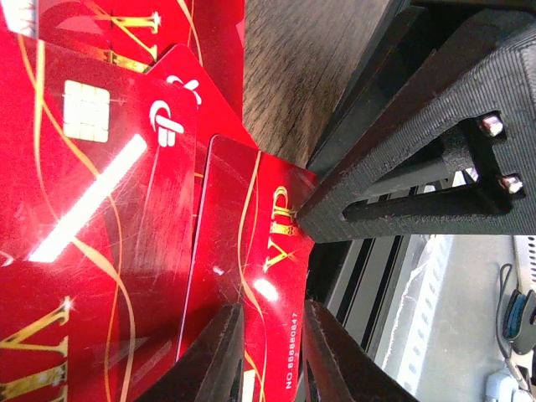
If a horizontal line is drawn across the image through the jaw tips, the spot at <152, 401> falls below it.
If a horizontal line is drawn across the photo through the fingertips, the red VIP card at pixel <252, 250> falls above it.
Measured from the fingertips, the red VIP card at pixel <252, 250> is 2.3 cm away.
